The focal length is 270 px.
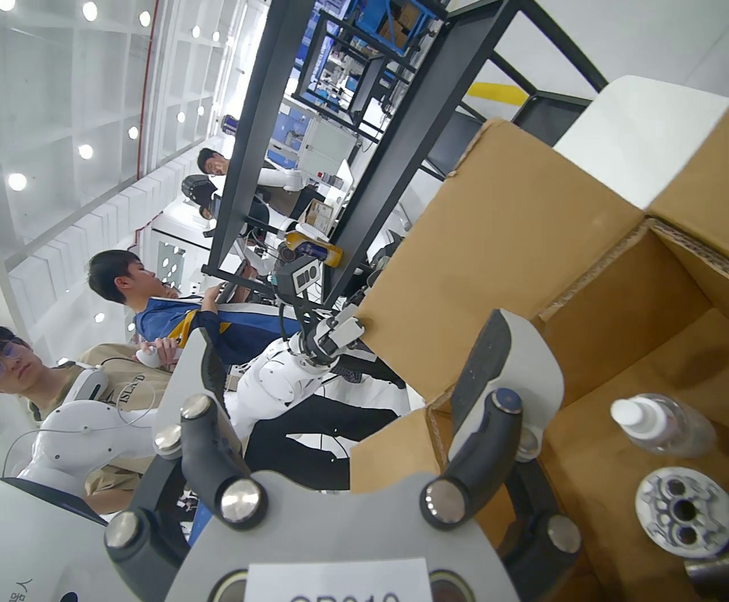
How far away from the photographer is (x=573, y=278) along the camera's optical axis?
0.637 feet

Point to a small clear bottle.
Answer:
[660, 424]

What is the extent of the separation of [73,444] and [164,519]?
50.5cm

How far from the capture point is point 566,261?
0.629 feet

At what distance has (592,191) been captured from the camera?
16.9cm

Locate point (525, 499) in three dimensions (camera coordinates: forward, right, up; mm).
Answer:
(69, 43, -52)

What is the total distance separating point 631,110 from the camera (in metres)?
0.318

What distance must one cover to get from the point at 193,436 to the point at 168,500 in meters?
0.017

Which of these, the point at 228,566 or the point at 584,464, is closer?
the point at 228,566

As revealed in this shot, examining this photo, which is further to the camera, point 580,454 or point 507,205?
point 580,454

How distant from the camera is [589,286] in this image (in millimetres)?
191

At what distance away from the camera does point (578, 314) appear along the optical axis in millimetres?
207

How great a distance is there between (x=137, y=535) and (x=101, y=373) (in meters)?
0.875

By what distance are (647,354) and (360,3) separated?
2878mm

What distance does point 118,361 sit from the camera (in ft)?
2.399

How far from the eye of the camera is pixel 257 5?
3.521 meters

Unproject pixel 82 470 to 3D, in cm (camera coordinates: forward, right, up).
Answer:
(37.5, -41.2, -25.3)

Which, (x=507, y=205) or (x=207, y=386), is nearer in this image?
(x=207, y=386)
